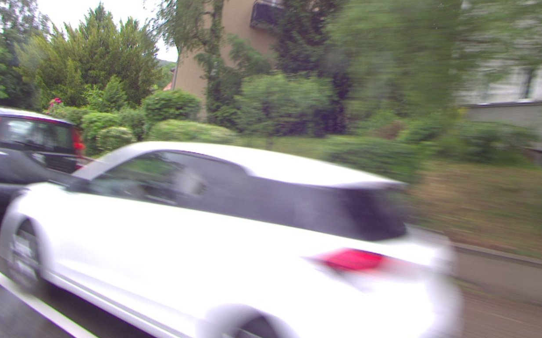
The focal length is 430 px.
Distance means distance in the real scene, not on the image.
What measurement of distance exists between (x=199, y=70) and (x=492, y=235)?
17.9 meters

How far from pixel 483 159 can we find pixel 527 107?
5104 millimetres

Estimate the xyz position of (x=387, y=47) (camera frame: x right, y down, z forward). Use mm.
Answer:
(1466, -1469, 5310)

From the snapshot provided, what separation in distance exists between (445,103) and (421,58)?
70 centimetres

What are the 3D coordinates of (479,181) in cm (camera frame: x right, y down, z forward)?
(370, 22, 754)

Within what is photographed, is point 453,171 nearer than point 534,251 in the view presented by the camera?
No

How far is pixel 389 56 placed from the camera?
5064 mm

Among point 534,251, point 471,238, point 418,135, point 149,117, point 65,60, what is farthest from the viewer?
point 65,60

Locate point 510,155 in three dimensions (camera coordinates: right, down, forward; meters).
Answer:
(4.87, -0.27, 8.61)

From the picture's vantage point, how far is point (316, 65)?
15.7m

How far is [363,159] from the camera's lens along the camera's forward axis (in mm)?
6129

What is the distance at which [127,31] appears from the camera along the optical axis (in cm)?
2611

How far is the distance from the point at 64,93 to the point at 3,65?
32771 millimetres

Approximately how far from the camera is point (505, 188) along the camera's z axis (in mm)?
7166

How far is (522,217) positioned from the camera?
19.9 ft

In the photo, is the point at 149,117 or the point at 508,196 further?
the point at 149,117

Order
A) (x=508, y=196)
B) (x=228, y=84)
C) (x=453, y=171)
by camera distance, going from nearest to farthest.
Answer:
1. (x=508, y=196)
2. (x=453, y=171)
3. (x=228, y=84)

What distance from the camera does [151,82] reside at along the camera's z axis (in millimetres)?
27608

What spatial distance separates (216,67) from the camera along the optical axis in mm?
17356

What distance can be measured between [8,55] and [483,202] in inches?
2242

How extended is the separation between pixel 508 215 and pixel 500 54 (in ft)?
8.03

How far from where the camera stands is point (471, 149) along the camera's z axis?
8.78 m

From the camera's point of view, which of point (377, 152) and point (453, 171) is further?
point (453, 171)
